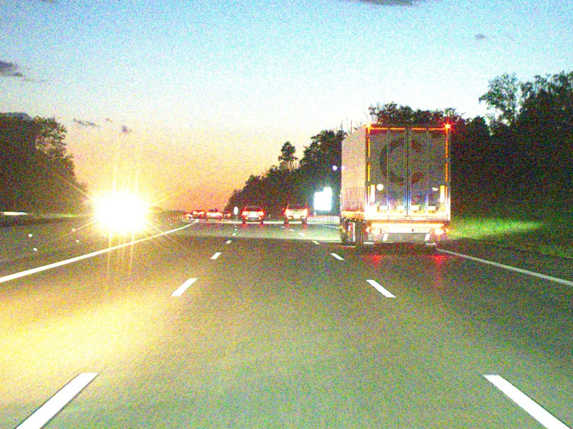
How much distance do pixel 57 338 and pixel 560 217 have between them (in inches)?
2425

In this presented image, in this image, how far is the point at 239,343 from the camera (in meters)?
17.6

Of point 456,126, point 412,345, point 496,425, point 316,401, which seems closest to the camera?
point 496,425

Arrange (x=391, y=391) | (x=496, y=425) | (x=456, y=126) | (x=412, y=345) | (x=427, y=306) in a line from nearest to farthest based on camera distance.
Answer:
(x=496, y=425) → (x=391, y=391) → (x=412, y=345) → (x=427, y=306) → (x=456, y=126)

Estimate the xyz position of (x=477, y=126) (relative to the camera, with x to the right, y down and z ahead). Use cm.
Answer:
(565, -258, 4747)

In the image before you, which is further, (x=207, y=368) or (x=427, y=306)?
(x=427, y=306)

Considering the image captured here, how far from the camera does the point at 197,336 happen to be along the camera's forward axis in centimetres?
1863

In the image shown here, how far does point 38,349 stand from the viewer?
16.5m

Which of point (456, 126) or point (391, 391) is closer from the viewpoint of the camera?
point (391, 391)

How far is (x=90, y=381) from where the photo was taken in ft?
45.1

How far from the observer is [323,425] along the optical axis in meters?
11.1

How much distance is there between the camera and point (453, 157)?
47971mm

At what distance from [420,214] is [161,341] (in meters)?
31.0

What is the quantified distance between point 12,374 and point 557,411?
496cm

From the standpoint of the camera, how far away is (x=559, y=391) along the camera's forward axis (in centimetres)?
1330

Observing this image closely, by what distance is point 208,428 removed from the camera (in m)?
10.9

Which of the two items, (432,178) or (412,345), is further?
(432,178)

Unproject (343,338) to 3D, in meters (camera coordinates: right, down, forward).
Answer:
(0.65, 1.40, 18.31)

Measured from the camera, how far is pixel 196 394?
42.4ft

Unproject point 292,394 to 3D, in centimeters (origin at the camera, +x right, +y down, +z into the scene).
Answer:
(5, 143, 1286)

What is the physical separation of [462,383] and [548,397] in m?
1.17

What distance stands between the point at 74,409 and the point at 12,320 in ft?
29.4

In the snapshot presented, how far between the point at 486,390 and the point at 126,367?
353 centimetres
